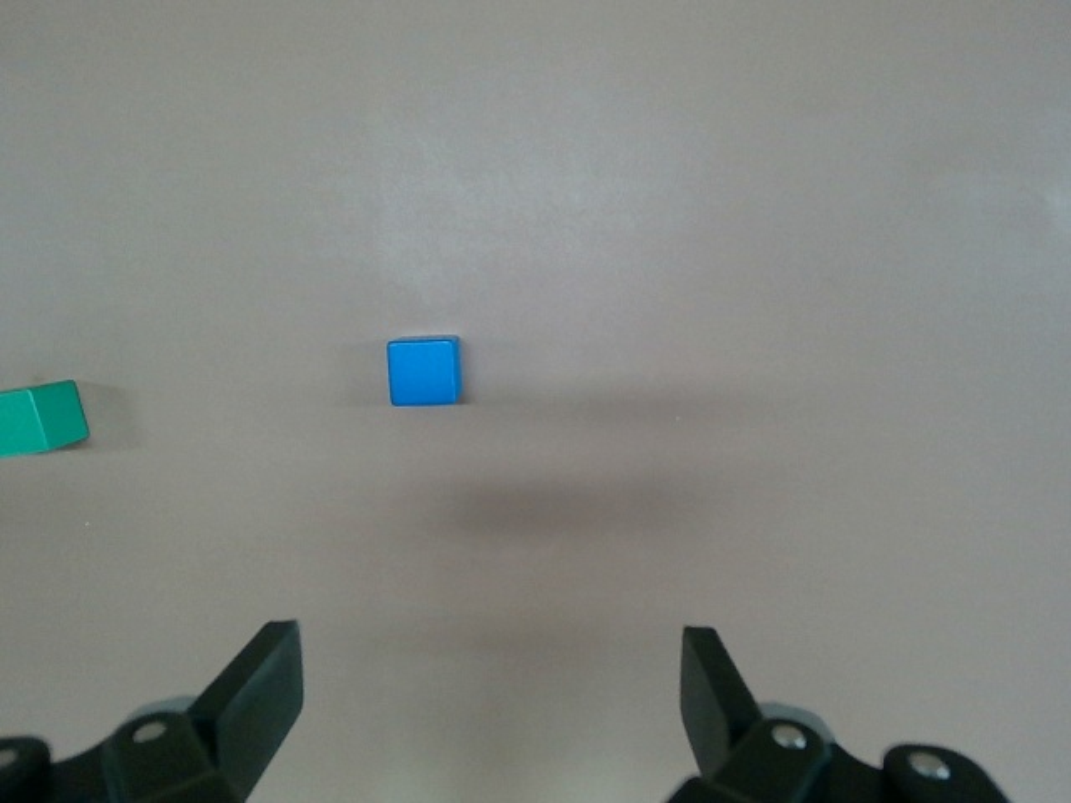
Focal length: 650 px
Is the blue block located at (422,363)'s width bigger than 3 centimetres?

yes

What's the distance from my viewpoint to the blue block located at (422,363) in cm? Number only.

48.9

